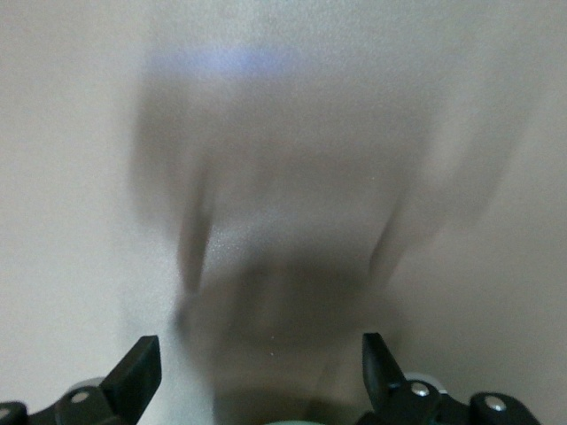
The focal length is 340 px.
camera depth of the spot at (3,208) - 15.4 centimeters
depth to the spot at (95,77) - 13.2 centimeters
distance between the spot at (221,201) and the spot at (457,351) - 15.5 centimeters
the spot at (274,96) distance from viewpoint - 13.6 centimeters
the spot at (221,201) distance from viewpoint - 15.3 centimeters
